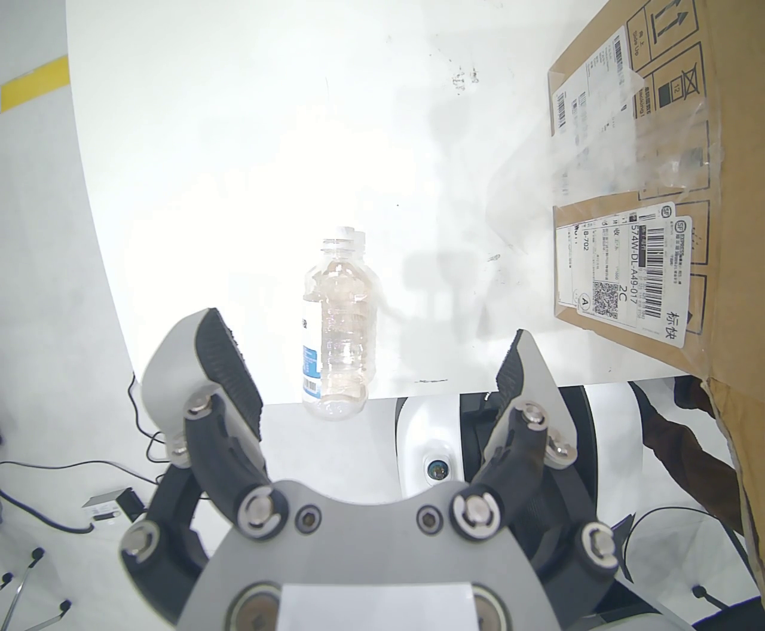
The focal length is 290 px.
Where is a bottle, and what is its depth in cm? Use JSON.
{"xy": [338, 288], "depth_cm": 26.4}
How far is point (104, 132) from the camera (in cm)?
29.0
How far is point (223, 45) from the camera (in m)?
0.263
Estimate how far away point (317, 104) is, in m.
0.270
